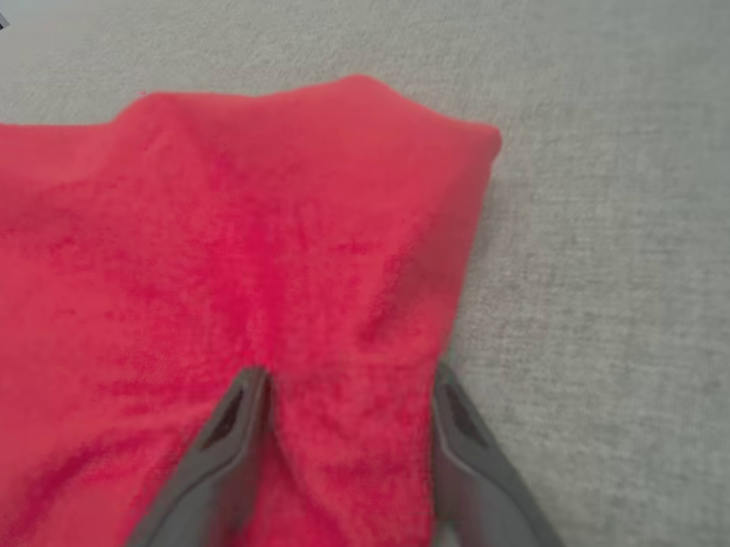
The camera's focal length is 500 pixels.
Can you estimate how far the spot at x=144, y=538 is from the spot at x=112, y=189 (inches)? 3.5
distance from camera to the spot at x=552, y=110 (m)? 0.123
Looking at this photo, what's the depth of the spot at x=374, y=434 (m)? 0.085
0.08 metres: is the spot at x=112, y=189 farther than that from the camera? yes
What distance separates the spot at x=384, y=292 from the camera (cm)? 9.6
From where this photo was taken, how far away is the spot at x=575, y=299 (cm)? 9.3
